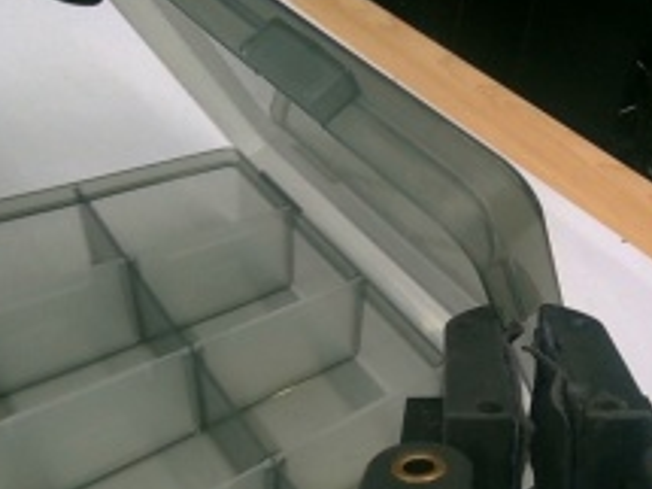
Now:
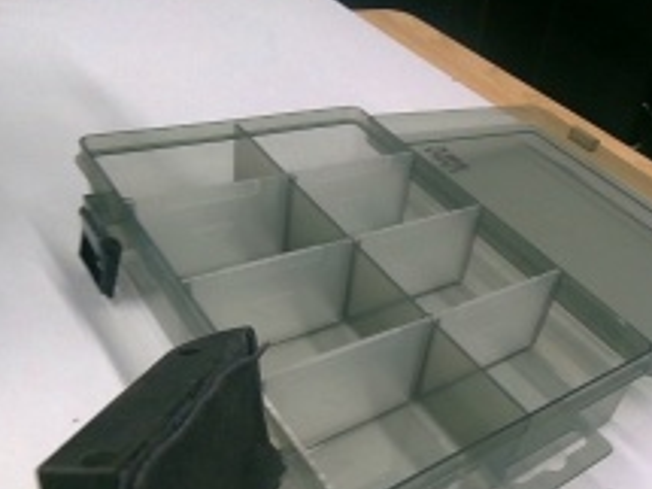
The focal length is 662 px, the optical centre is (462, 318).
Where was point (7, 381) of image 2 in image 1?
out of view
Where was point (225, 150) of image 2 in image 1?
[71, 217]
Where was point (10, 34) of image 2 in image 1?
out of view
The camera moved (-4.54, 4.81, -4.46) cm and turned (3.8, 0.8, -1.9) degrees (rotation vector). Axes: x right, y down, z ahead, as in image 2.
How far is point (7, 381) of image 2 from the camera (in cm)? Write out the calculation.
Same point in image 1: out of view, so can't triangulate
Depth by eye: about 21.4 cm
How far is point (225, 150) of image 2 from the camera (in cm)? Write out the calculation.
Same point in image 1: (71, 217)
Lens distortion: small
Corrected for the turn = (71, 217) rotated by (-3.8, -0.8, 1.9) degrees = (65, 248)
Parallax in x = 65 - 225 = -160 px
Pixels from centre = 65 - 462 = -397 px
Depth = (focal length * move right - pixels from centre * move ahead) / parallax = (662 * (-4.54) - (-397) * (-4.46)) / (-160) = (-3005.48 - 1770.62) / (-160) = -4776.1 / (-160) = 29.9 cm
